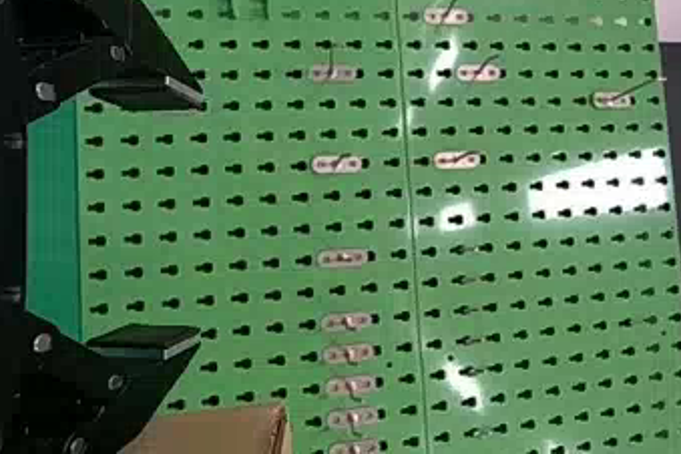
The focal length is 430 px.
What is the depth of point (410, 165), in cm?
79.9
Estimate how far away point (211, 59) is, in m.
0.756
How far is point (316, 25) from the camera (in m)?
0.788
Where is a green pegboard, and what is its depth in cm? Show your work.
Location: (515, 290)
Opposite edges: (81, 212), (673, 212)
Size in pixels = 673 - 81 = 592 px
Physical size ≈ 110.0 cm
Depth = focal length · physical size / size in pixels = 430 · 110.0 / 592 = 79.9 cm
